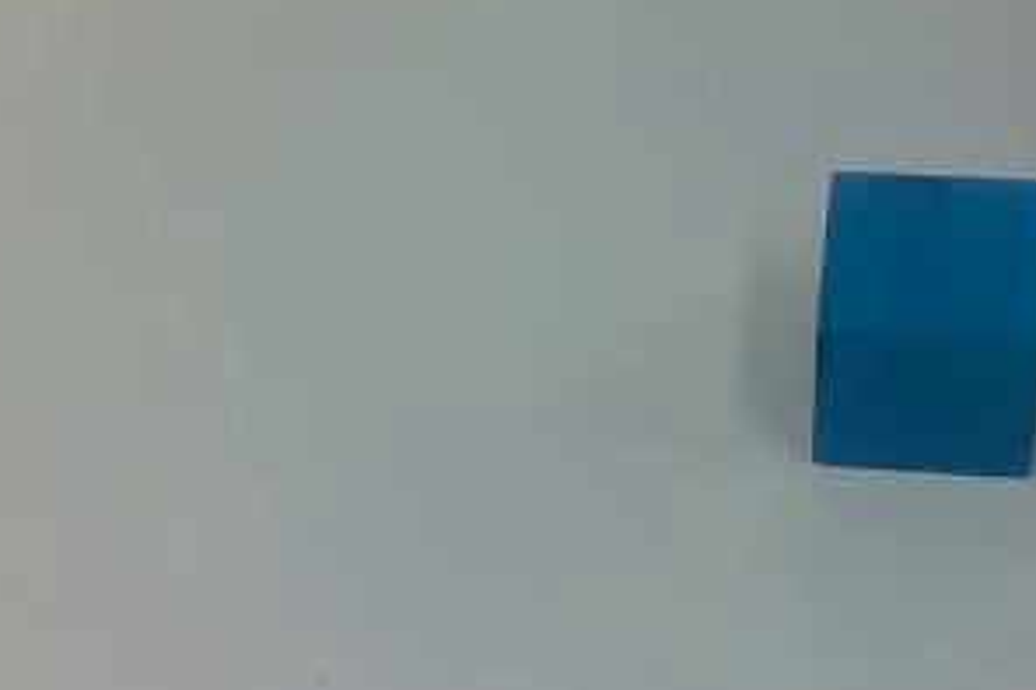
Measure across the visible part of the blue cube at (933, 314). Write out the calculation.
Real size ≈ 6.7 cm
Opposite edges: (925, 472), (941, 178)
Apparent size = √((941 - 925)² + (472 - 178)²) = 294 px
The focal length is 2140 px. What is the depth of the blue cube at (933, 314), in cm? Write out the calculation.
Depth = focal length · real size / apparent size = 2140 · 6.7 / 294 = 48.8 cm
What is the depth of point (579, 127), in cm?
57.5
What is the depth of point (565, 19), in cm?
60.4
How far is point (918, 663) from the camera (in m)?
0.459
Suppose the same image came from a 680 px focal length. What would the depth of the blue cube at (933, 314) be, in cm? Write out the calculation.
Depth = focal length · real size / apparent size = 680 · 6.7 / 294 = 15.5 cm
